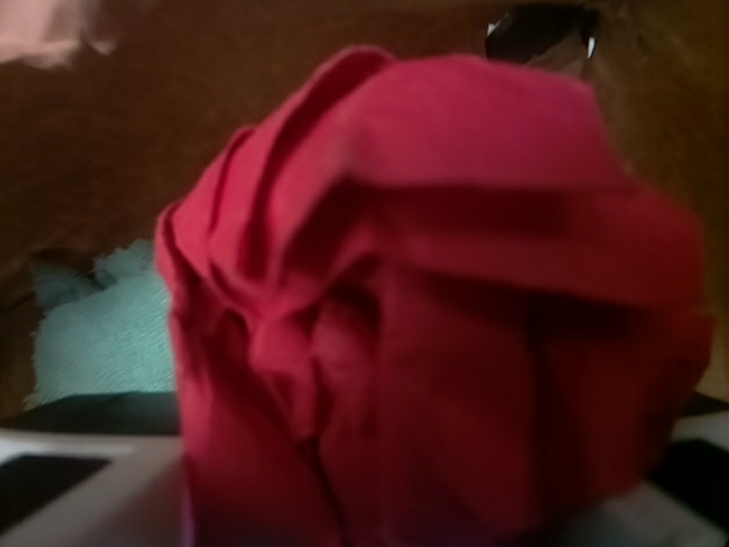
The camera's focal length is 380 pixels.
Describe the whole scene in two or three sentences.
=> A crumpled red cloth fills most of the view, close to the camera and slightly blurred. Behind it is a brown surface with a pale teal piece of fabric on the left and a small dark, shiny object near the top right. Black and light-coloured parts, likely from the gripper, show along the bottom edge.
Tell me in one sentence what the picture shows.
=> The picture shows a bunched-up red cloth close to the camera, in front of a brown background with a teal piece of fabric to the left.
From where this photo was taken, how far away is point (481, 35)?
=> 14.0 cm
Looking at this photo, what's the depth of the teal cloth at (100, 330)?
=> 12.8 cm
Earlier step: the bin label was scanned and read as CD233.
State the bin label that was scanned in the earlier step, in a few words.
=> The label was CD233.
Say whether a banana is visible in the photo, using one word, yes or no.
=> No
